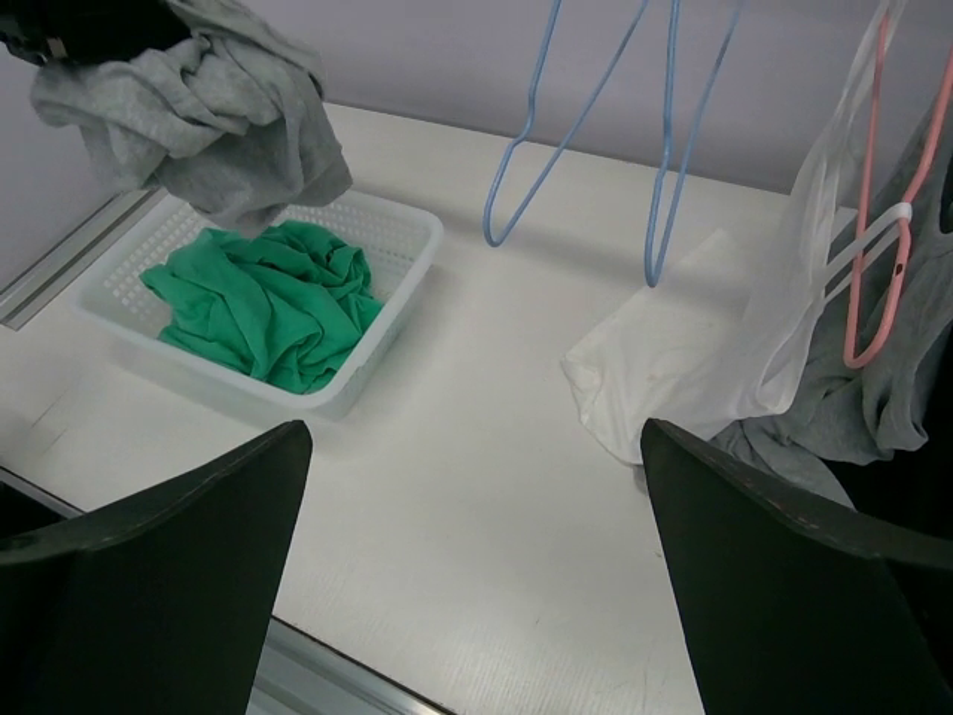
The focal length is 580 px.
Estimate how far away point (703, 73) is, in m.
0.72
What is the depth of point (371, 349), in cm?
53.8
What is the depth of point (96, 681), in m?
0.07
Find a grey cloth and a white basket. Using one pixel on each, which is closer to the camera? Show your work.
Grey cloth: pixel (216, 119), depth: about 36.3 cm
White basket: pixel (398, 237), depth: about 66.6 cm
Depths: 36.3 < 66.6
Answer: grey cloth
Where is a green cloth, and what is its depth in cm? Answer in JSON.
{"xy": [276, 306], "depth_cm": 59.5}
